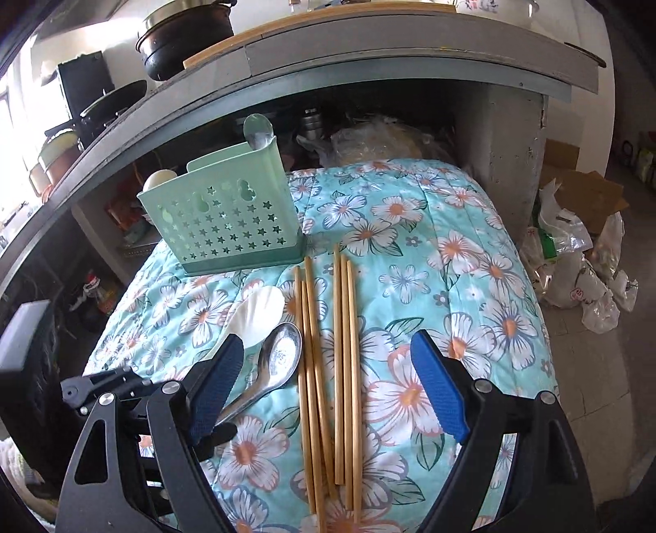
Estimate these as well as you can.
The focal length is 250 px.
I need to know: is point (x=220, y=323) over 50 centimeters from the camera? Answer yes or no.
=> no
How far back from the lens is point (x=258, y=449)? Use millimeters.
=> 155 millimeters
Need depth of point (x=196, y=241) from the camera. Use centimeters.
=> 29.0 centimeters
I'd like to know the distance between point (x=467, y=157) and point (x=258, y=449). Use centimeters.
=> 64.8 centimeters
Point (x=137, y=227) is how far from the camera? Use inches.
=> 30.7 inches
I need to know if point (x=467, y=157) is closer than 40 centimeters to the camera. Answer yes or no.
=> no
